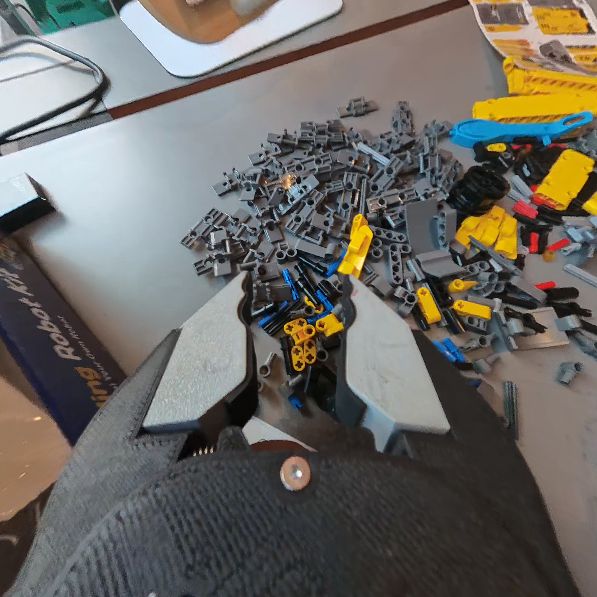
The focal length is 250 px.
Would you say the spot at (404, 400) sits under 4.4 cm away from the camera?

No.

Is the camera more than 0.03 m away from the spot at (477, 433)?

Yes.

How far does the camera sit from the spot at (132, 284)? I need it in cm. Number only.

18.0

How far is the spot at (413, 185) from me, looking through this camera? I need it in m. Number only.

0.192

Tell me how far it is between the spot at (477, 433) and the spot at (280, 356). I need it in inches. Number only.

4.5

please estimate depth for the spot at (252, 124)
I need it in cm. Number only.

23.3

